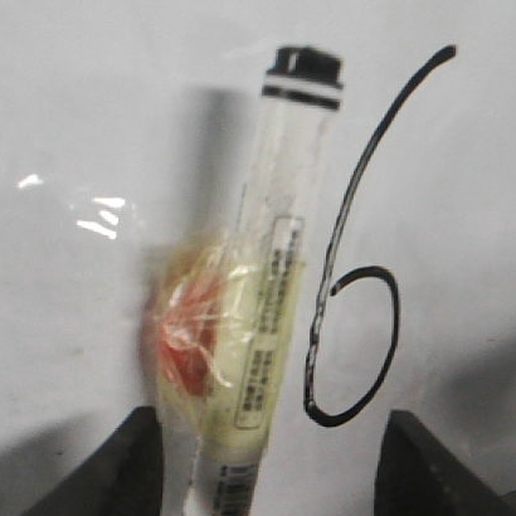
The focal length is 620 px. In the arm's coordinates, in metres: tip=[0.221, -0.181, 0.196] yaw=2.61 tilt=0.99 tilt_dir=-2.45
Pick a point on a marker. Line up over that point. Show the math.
Marker: at (257, 340)
Spot straight below the gripper: (244, 467)
Gap right in the image ≈ -0.008 m (measured parallel to the ground, though from here the point appears right of the landing spot)
Gap up in the image ≈ 0.019 m
Image right, in the arm's axes = (cos(yaw), sin(yaw)) = (cos(2.61), sin(2.61)) = (-0.862, 0.507)
Image up, in the arm's axes = (-sin(yaw), cos(yaw)) = (-0.507, -0.862)
Move = gap right × image right + gap up × image up = -0.008 × (-0.862, 0.507) + 0.019 × (-0.507, -0.862) = (-0.003, -0.020) m
Goal = tip + move = (0.221, -0.181) + (-0.003, -0.020) = (0.218, -0.201) m
Length of the move = √((-0.003)² + (-0.020)²) = 0.02022 m
Already lined up (within 0.02 m)? 0.02022 ≥ 0.02, so no
